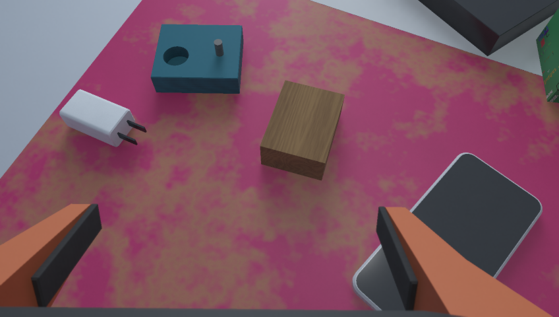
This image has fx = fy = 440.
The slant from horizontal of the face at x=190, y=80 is 88°.
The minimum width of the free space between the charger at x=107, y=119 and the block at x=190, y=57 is 3.3 centimeters.
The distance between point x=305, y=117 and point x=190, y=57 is 11.5 centimeters.
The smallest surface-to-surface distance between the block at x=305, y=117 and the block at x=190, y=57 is 3.9 centimeters.
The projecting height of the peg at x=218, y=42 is 1.3 centimeters.
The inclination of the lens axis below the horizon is 60°.
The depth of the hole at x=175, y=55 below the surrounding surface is 1.2 centimeters.
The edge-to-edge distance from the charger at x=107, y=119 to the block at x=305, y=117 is 9.4 centimeters.
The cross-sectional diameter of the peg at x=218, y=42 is 0.7 centimeters.
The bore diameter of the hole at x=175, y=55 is 2.2 centimeters.
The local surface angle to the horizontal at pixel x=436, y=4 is 90°.
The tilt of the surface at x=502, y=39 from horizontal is 90°.
